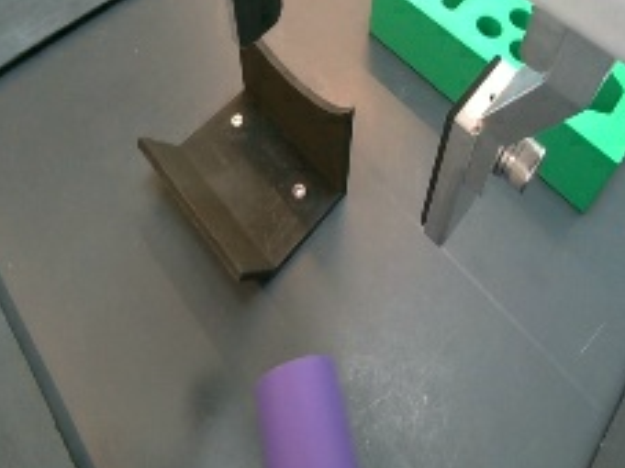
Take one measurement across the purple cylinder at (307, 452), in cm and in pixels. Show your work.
Actual span ≈ 4.6 cm
Endpoints: (265, 459), (350, 447)
Span in the image = √((350 - 265)² + (459 - 447)²) = 86 px
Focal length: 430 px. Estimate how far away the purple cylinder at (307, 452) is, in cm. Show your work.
Distance from the camera = focal length · actual span / span in the image = 430 · 4.6 / 86 = 23.0 cm
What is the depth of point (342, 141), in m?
0.300
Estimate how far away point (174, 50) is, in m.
0.411
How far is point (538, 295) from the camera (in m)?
0.307
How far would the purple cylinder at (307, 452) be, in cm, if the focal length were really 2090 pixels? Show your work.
Distance from the camera = focal length · actual span / span in the image = 2090 · 4.6 / 86 = 111.8 cm
